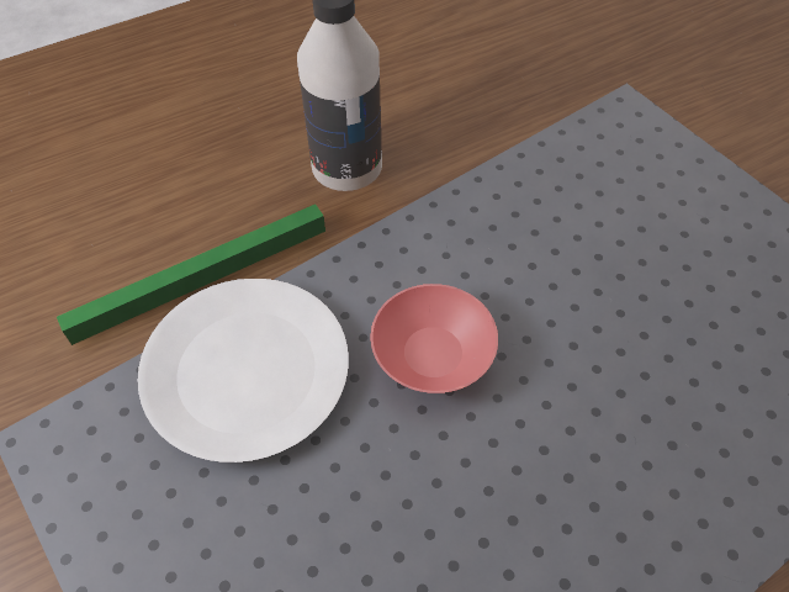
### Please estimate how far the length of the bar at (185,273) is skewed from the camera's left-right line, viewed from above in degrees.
30 degrees

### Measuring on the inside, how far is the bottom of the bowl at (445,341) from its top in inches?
1 inch

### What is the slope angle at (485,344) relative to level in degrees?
46 degrees

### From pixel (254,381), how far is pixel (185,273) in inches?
4 inches

